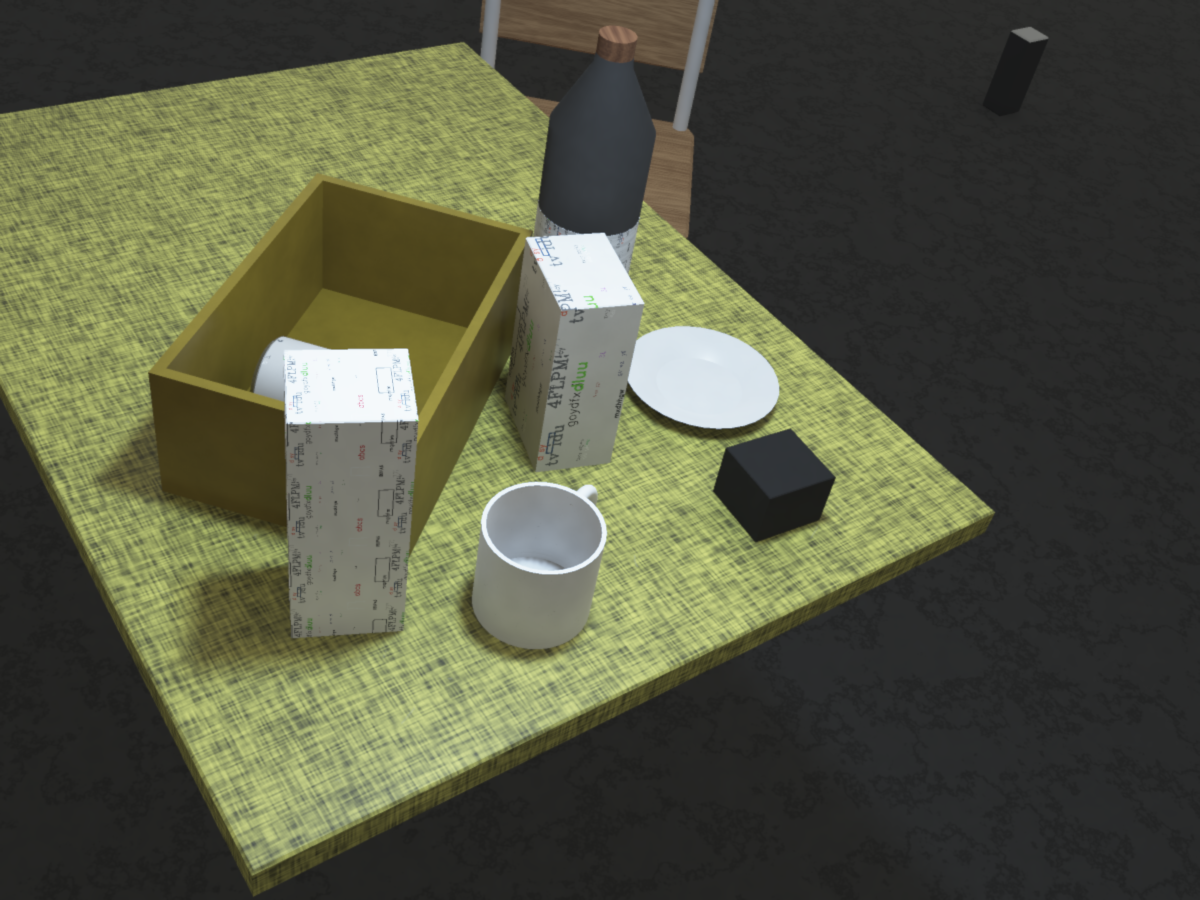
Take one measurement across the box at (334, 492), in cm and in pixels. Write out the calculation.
Physical size ≈ 7.8 cm
Edge pixels: (287, 494), (412, 491)
Size in pixels = √((412 - 287)² + (494 - 491)²) = 125 px
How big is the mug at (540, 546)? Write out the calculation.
Physical size ≈ 12.2 cm
Edge pixels: (528, 648), (549, 483)
Size in pixels = √((549 - 528)² + (648 - 483)²) = 166 px
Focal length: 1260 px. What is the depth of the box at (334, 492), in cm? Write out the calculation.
Distance from the camera = focal length · physical size / size in pixels = 1260 · 7.8 / 125 = 78.6 cm
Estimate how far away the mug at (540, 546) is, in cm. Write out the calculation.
Distance from the camera = focal length · physical size / size in pixels = 1260 · 12.2 / 166 = 92.6 cm
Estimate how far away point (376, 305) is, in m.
1.184
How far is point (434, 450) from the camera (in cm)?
95.1
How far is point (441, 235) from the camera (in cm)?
112.0
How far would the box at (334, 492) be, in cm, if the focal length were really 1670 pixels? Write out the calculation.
Distance from the camera = focal length · physical size / size in pixels = 1670 · 7.8 / 125 = 104.2 cm
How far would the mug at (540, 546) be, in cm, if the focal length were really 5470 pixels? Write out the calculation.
Distance from the camera = focal length · physical size / size in pixels = 5470 · 12.2 / 166 = 402.0 cm
